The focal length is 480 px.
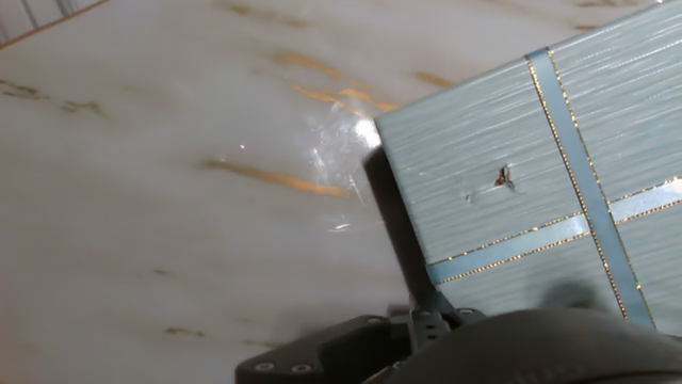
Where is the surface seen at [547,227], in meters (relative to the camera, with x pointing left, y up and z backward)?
(-0.085, -0.014, -0.207)

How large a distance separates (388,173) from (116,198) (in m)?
0.16

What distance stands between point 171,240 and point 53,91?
0.11 metres

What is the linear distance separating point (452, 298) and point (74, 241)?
0.22 meters

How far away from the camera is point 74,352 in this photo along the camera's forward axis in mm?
277

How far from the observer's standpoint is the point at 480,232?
213mm

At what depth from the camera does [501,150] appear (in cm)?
21.0

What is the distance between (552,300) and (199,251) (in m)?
0.19

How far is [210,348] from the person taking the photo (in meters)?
0.28

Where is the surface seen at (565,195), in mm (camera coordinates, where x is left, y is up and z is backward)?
(-92, -1, -205)

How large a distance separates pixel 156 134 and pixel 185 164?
0.03m

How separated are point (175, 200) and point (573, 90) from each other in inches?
8.59

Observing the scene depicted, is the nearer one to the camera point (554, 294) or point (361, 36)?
point (554, 294)

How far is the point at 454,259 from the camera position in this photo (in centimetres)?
21.6

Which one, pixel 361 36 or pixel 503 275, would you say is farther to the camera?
pixel 361 36

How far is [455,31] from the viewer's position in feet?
0.97

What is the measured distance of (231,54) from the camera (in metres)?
0.29

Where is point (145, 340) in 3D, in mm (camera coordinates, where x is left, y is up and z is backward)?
(116, -84, -278)

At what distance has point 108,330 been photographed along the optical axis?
0.913 ft

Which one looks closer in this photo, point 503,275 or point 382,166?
point 503,275

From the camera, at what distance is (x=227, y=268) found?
0.28 metres
